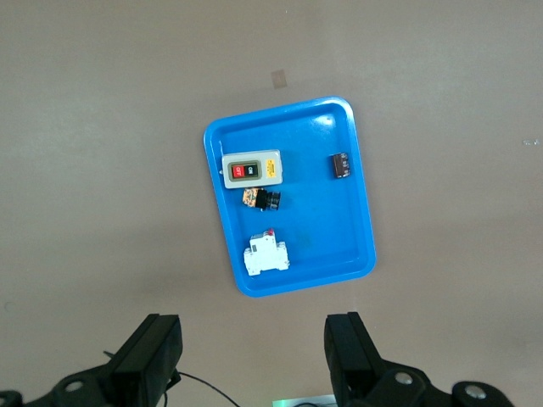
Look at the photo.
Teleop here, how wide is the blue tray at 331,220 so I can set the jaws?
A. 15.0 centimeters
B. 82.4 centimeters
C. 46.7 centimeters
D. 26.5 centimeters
D
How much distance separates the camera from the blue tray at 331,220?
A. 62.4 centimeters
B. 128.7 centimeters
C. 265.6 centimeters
A
